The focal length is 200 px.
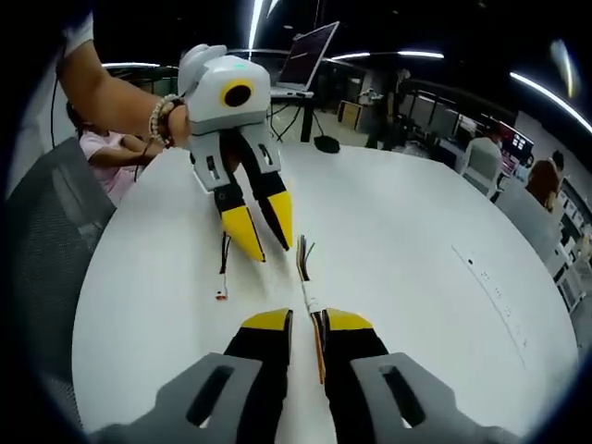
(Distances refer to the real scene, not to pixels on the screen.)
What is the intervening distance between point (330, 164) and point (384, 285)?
12.64 inches

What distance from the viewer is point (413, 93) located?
11.892ft

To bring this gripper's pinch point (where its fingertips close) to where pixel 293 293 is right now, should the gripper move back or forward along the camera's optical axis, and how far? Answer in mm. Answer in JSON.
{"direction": "forward", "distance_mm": 54}

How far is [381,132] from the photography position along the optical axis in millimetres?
4054

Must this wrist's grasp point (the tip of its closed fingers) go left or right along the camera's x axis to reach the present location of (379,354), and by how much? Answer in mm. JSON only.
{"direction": "right", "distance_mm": 21}

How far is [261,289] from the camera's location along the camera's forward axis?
0.18m

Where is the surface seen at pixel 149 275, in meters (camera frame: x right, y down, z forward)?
(-0.170, 0.056, 0.162)

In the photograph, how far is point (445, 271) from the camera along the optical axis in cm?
22.5

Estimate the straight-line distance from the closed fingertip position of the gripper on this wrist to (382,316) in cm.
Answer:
8.9

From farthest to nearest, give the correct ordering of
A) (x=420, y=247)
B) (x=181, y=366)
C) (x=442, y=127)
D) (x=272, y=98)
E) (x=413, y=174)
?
(x=442, y=127), (x=413, y=174), (x=272, y=98), (x=420, y=247), (x=181, y=366)

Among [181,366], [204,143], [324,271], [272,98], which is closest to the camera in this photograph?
[181,366]

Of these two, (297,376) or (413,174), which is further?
(413,174)

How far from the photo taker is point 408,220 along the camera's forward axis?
1.011ft

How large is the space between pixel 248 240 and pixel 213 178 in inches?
2.36

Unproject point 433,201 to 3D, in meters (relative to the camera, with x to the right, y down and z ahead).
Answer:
(0.312, -0.056, 0.392)

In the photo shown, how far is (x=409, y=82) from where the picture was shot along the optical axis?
3559 millimetres

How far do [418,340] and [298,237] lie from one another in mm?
187

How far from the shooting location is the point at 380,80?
12.365 feet

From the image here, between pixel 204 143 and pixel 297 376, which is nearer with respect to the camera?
pixel 297 376

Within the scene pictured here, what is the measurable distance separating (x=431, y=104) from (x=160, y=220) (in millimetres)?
5619

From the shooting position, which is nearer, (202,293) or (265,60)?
(202,293)

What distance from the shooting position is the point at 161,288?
0.15 meters

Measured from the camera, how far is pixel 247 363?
59mm

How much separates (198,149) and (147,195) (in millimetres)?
223

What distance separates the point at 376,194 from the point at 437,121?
5.16 metres

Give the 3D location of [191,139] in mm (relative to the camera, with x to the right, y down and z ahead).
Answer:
(-102, -78, 145)

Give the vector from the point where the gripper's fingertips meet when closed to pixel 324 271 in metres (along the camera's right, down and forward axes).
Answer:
(0.012, -0.005, 0.080)
